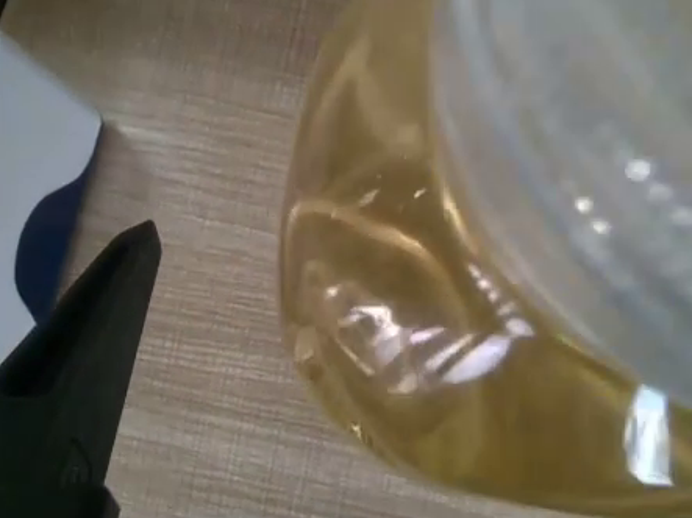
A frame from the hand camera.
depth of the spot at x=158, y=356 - 17.1 cm
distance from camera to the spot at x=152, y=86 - 18.5 cm
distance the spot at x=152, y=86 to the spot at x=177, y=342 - 9.5 cm
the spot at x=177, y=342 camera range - 17.2 cm
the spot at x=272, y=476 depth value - 16.8 cm
